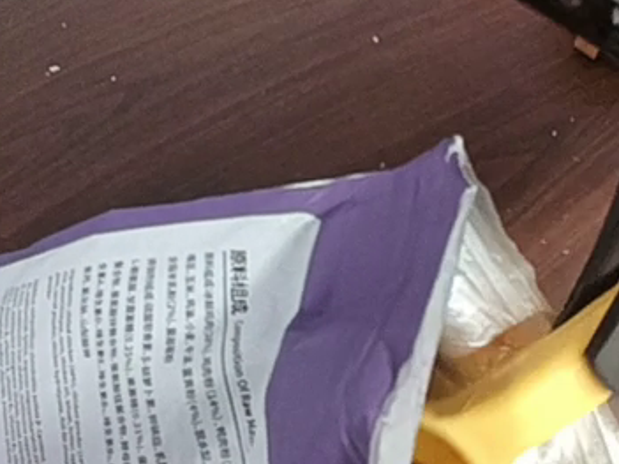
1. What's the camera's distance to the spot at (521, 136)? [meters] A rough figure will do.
Roughly 0.39 meters from the viewpoint.
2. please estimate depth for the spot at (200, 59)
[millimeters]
425 millimeters or so.
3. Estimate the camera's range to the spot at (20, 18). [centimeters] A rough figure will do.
45 centimeters, roughly.
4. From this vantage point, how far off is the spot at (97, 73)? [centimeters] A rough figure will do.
Estimated at 42 centimeters.
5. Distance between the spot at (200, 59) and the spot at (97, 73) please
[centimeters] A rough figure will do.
Roughly 8 centimeters.
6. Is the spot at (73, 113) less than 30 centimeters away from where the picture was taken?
No.
